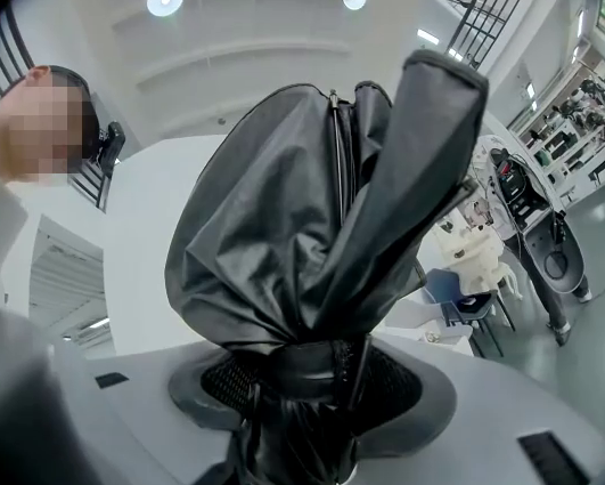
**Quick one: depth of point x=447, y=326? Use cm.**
Around 100.2 centimetres.

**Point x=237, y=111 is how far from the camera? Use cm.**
Somewhere near 367.9 centimetres.

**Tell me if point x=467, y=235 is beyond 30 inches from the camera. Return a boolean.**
True

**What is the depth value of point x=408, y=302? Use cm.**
125.7 centimetres.

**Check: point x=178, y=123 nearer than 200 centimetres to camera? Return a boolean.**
False

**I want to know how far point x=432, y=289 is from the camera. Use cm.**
I'd estimate 126.6 centimetres.

